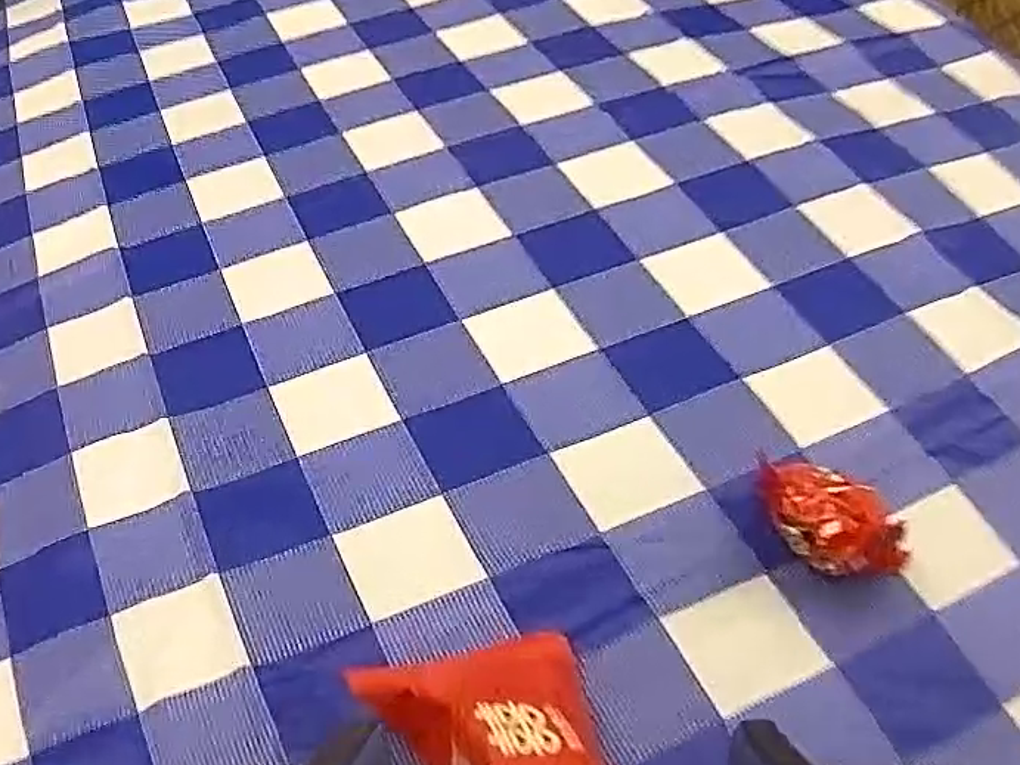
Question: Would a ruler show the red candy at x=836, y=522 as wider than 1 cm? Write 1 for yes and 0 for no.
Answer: 1

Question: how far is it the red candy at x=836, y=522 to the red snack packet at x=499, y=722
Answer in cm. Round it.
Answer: 9

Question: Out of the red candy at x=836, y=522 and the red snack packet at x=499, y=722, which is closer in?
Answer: red snack packet

